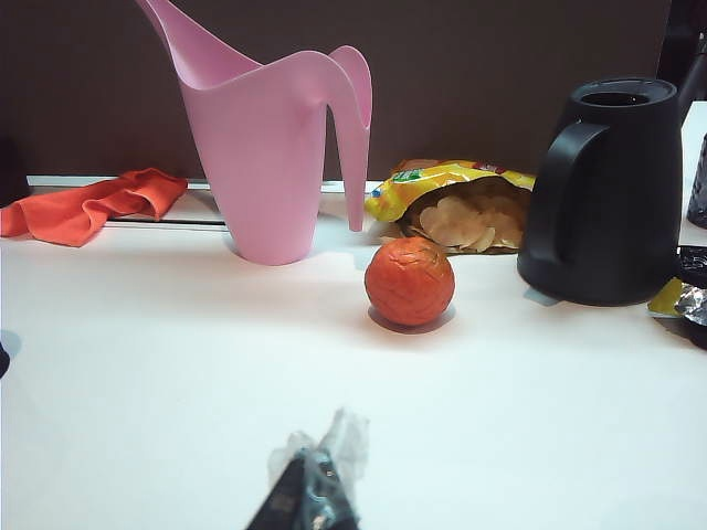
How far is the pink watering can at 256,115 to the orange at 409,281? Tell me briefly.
Somewhere around 19.8 centimetres.
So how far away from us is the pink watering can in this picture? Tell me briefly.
43.8 centimetres.
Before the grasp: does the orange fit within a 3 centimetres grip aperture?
No
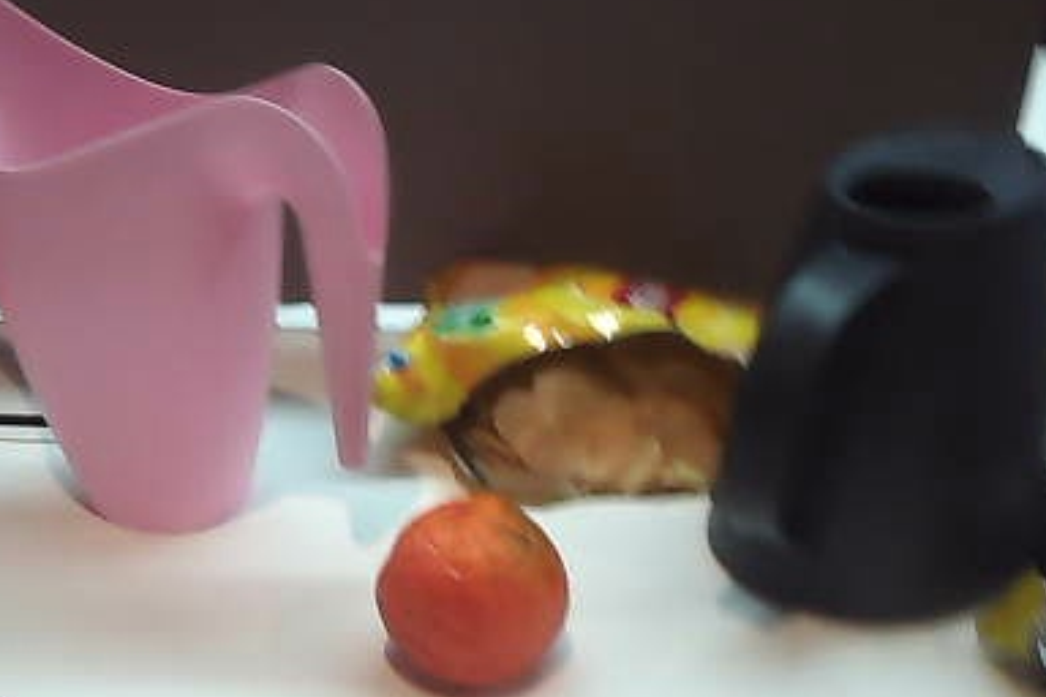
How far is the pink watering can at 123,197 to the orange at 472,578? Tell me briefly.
Somewhere around 19.6 centimetres.
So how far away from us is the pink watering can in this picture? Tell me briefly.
47.2 centimetres.
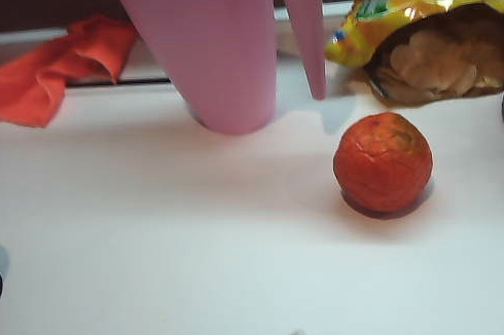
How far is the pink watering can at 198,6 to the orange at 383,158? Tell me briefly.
Somewhere around 18.3 centimetres.
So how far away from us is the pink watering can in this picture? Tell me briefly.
35.8 centimetres.
